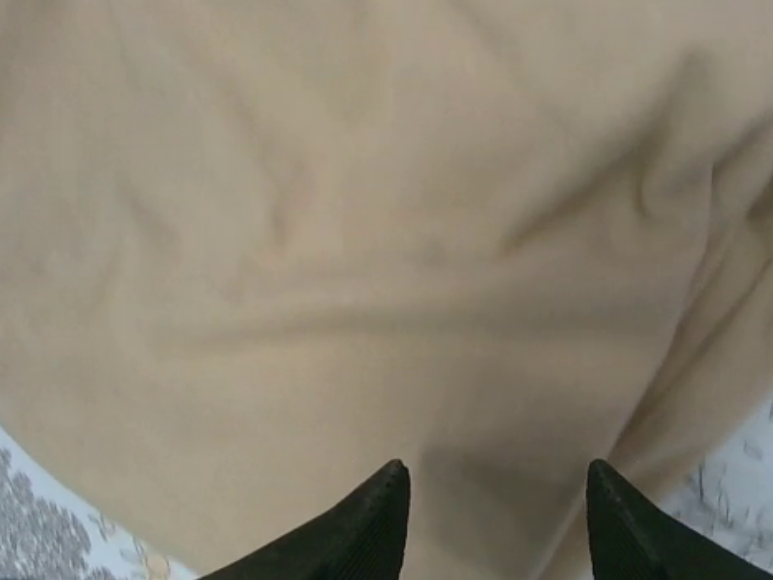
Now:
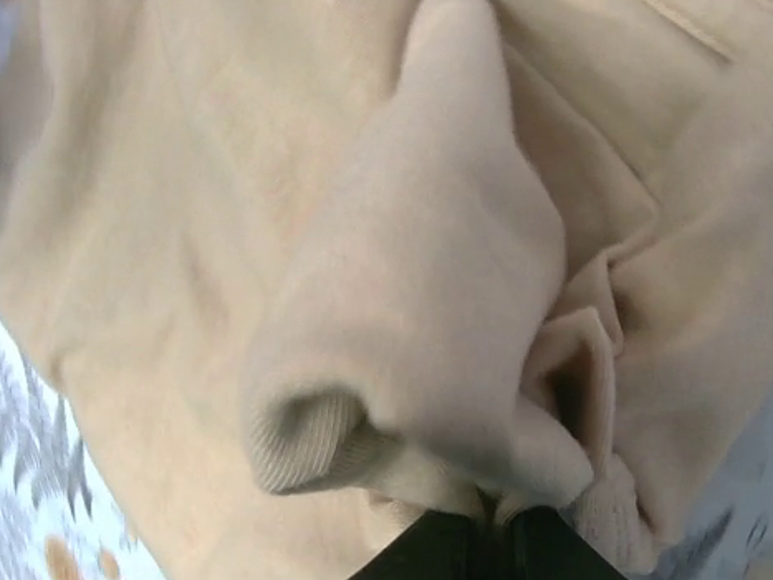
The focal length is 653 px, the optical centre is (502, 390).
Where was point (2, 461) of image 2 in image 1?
out of view
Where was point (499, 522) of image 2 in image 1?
on the gripper
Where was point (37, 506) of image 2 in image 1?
out of view
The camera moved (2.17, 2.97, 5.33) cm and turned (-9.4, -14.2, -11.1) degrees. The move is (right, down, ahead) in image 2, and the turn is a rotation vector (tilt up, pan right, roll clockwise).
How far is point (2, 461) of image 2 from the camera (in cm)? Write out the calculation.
In image 1: out of view, so can't triangulate
Depth ≈ 35.9 cm
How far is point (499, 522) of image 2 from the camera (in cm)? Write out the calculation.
In image 1: it moves with the camera, so can't triangulate
Depth ≈ 10.4 cm
